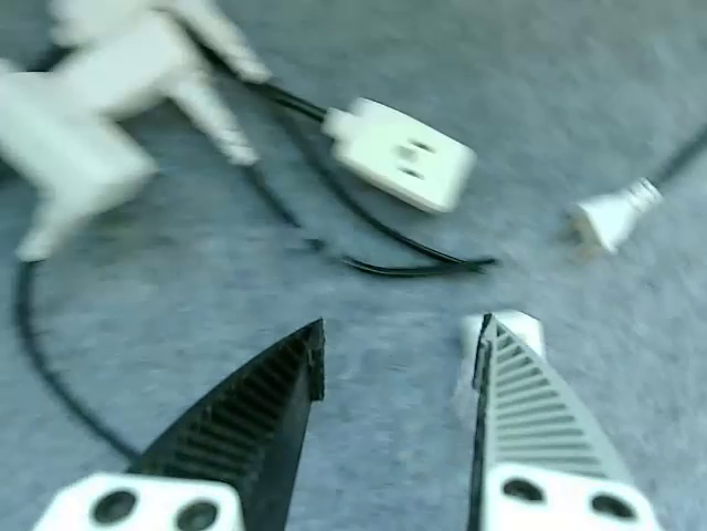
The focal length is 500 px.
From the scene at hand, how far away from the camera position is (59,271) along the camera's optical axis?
212 mm

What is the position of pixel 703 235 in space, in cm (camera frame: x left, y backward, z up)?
(-15.8, -22.6, 1.4)

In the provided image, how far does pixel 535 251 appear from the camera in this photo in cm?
22.2

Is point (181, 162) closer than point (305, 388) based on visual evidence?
No

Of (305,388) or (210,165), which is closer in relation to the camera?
(305,388)

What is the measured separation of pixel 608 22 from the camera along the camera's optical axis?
0.21 metres

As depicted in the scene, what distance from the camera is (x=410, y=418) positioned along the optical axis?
0.749 ft

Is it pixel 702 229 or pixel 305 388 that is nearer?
pixel 305 388

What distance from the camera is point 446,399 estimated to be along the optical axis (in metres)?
0.23

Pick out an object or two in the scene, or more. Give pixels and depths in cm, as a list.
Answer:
- small white outlet socket (400, 166): 19.5 cm

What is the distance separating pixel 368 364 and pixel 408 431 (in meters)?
0.04

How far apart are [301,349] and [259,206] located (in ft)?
0.35

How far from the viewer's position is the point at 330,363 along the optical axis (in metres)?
0.22

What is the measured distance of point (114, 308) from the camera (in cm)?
21.5

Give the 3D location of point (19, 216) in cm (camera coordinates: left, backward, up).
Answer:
(13.9, -20.8, 2.1)

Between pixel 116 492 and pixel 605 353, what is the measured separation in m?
0.22

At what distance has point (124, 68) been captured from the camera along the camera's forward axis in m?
0.18

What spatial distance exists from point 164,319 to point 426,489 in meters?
0.14
